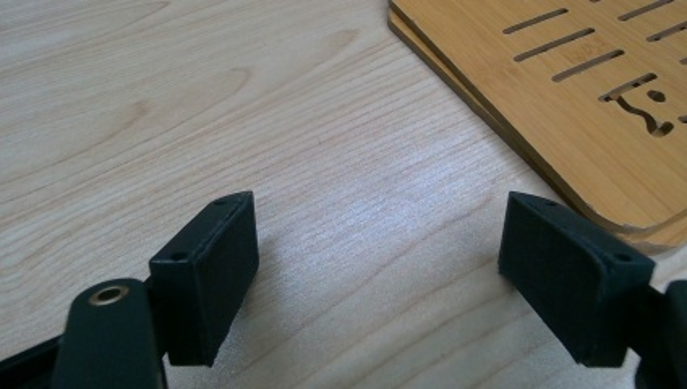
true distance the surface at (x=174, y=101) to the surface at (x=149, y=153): 25 mm.
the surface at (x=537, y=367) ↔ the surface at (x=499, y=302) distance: 18 mm.
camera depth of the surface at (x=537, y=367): 91 mm.
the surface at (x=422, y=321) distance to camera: 96 mm.
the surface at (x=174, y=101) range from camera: 136 mm.
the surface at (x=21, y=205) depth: 114 mm.
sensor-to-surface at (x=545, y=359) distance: 92 mm.
